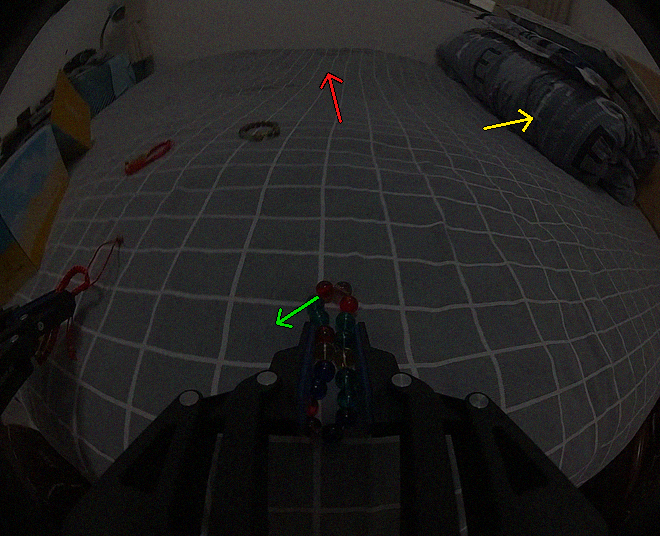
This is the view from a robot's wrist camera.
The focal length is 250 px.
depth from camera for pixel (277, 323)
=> around 5.0 in
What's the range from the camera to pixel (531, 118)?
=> around 16.1 in
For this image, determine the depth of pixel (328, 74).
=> around 24.6 in
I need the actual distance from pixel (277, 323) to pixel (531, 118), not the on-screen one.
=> around 28.2 in
